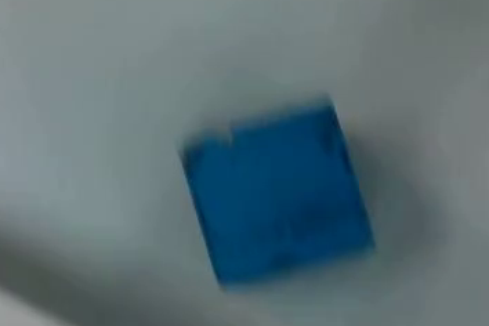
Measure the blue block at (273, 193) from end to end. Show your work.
True span ≈ 4.9 cm
Endpoints: (197, 216), (353, 171)
Span in pixels = sqrt((353 - 197)^2 + (216 - 171)^2) = 162 px
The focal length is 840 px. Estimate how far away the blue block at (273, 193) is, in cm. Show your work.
Depth = focal length * true span / span in pixels = 840 * 4.9 / 162 = 25.4 cm
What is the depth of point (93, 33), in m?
0.334
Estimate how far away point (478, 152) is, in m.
0.323
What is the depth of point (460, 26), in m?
0.328
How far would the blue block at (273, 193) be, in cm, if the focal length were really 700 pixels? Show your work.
Depth = focal length * true span / span in pixels = 700 * 4.9 / 162 = 21.2 cm
